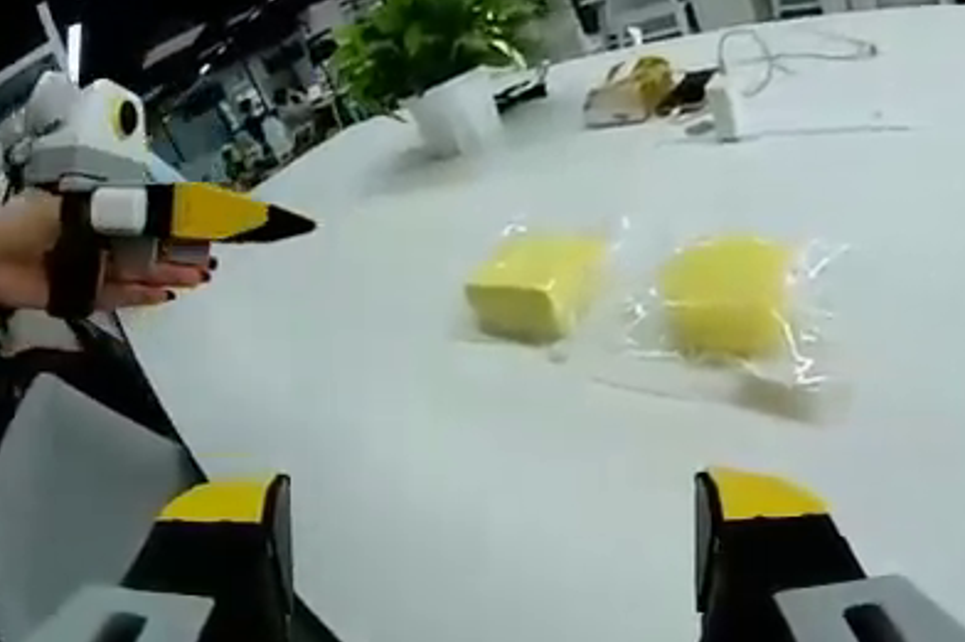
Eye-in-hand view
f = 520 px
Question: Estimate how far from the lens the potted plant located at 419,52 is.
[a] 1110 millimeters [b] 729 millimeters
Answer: b

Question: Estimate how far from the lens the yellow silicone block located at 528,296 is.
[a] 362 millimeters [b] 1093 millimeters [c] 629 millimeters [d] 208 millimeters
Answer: a

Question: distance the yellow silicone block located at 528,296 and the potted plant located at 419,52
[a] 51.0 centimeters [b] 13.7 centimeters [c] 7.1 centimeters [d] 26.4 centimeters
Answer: a

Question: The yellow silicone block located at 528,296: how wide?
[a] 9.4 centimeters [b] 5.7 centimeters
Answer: a

